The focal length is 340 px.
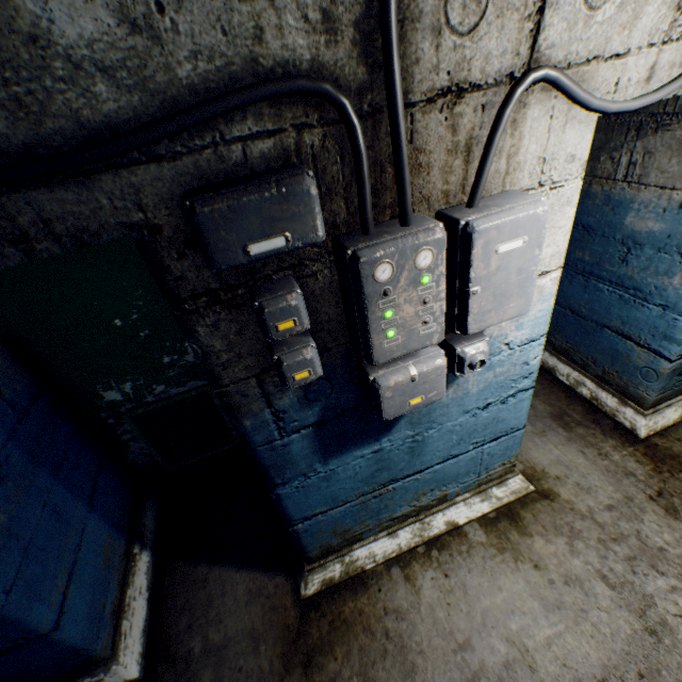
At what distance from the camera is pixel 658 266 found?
203cm

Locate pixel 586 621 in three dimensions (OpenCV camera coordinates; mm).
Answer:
(1232, 1408, 1710)

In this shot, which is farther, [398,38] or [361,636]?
[361,636]

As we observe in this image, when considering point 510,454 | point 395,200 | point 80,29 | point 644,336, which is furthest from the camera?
point 644,336

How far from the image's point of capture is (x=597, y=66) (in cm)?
97

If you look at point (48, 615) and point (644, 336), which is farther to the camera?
point (644, 336)

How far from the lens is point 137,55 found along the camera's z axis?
64 centimetres

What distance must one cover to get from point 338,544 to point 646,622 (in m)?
1.55

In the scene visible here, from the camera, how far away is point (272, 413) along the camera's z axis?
1.28 m

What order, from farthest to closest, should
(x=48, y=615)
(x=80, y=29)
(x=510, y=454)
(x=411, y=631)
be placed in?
(x=510, y=454)
(x=411, y=631)
(x=48, y=615)
(x=80, y=29)

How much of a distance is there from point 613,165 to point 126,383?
130 inches

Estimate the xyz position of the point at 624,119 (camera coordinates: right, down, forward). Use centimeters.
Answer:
(162, -126, 195)

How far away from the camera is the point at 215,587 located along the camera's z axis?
2109 mm

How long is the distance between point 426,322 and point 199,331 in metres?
0.69

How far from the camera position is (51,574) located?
5.26ft

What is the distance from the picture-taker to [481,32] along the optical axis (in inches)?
32.0

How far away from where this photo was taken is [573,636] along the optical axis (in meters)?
1.67

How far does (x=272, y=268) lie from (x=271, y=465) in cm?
85

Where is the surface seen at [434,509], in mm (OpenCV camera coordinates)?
(574, 1040, 2100)

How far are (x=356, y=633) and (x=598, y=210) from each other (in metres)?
2.95

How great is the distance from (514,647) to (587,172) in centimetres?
279

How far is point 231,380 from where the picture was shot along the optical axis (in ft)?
3.75

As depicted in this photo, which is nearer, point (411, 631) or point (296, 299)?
point (296, 299)
